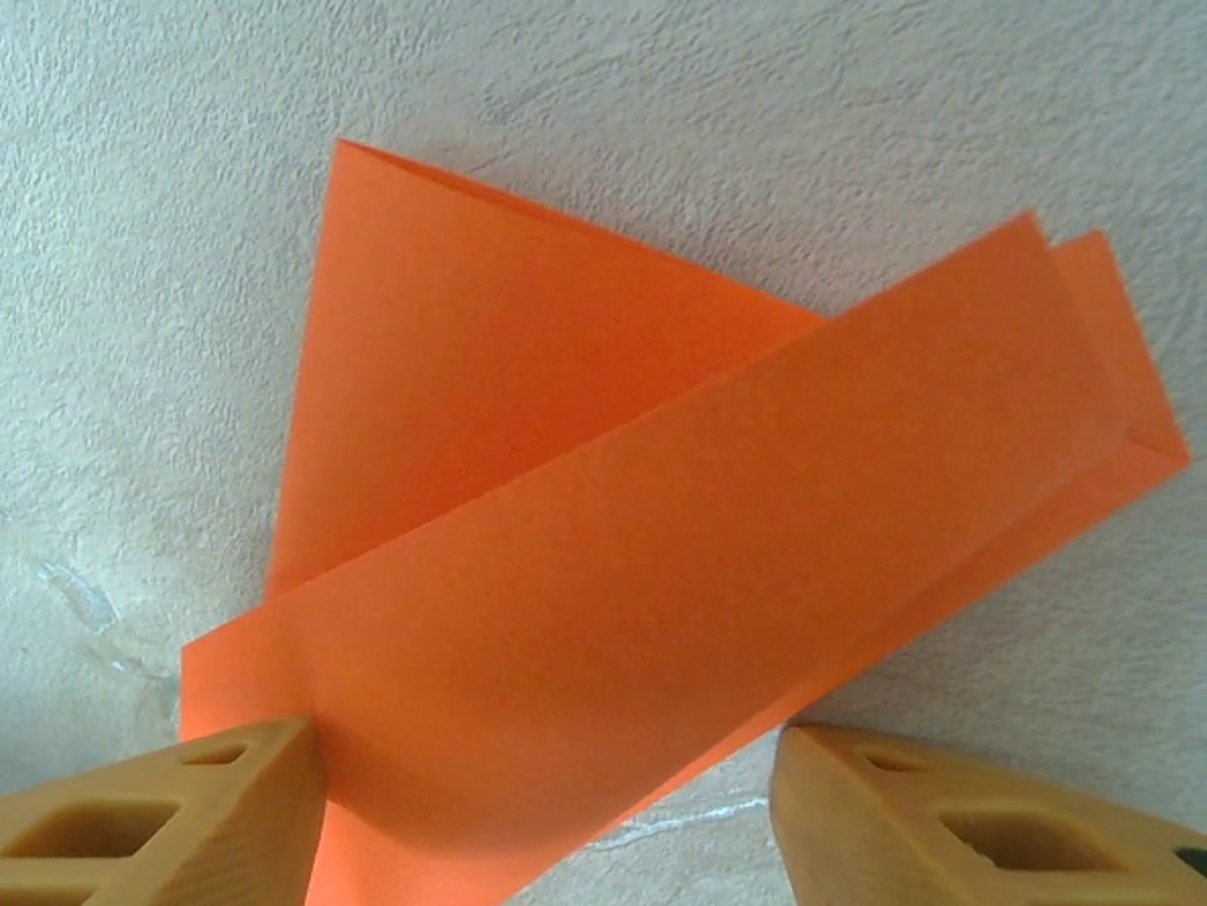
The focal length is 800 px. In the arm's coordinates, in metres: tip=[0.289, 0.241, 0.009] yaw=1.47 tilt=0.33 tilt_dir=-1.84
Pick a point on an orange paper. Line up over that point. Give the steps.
Orange paper: at (618, 504)
Where the gripper would land: (557, 753)
Error right in the image ≈ 0.007 m
Error up in the image ≈ 0.036 m
Image right, in the arm's axes = (cos(yaw), sin(yaw)) = (cos(1.47), sin(1.47)) = (0.101, 0.995)
Image up, in the arm's axes = (-sin(yaw), cos(yaw)) = (-0.995, 0.101)
Move = error right · image right + error up · image up = 0.007 · (0.101, 0.995) + 0.036 · (-0.995, 0.101) = (-0.035, 0.011) m
New position = tip + move = (0.289, 0.241) + (-0.035, 0.011) = (0.254, 0.252) m
Distance to move = √((-0.035)² + 0.011²) = 0.037 m
Lined up before the move (within 0.02 m)? 0.037 ≥ 0.02, so no
